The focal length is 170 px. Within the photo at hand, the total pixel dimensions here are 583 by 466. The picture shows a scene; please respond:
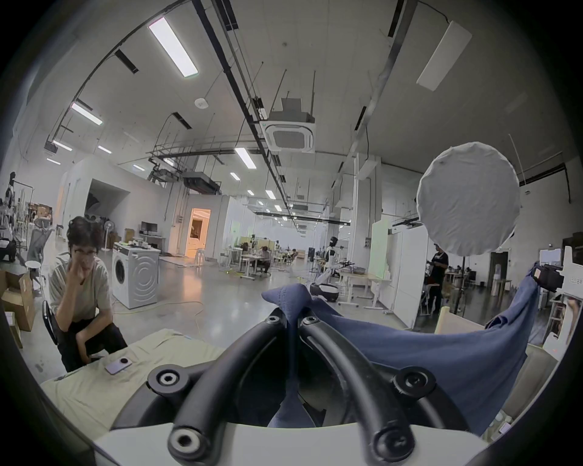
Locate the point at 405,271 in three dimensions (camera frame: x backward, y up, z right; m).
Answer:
(-2.804, -0.715, 2.172)

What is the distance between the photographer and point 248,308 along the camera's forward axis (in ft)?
9.304

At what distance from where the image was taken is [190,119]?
15.489ft

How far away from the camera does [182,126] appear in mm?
5070

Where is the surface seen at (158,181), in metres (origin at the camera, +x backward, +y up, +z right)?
(-6.090, 2.377, -6.069)

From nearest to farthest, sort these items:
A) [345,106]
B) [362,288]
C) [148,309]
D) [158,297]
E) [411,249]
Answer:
[148,309] < [158,297] < [411,249] < [345,106] < [362,288]

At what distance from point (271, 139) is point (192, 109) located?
3.881 metres

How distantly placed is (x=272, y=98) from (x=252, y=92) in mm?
623

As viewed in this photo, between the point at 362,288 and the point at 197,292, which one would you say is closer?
the point at 197,292

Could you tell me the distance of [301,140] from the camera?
307.7cm

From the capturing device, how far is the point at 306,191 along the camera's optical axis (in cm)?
842.7

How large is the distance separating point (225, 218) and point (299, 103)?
511.1 cm

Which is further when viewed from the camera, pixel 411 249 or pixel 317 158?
pixel 317 158

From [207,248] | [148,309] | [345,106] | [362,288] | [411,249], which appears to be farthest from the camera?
[207,248]

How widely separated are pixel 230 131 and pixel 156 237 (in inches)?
199.86

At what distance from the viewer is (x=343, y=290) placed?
15.312ft

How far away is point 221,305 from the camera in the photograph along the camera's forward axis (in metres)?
2.717

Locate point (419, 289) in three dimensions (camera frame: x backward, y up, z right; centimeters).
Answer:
(-216.7, -89.2, 202.4)

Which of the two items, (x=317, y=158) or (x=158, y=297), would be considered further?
(x=317, y=158)

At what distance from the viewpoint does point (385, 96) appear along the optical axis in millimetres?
3087

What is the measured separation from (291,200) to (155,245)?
21.833ft

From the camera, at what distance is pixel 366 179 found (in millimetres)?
6053

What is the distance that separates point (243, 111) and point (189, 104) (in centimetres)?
329.0
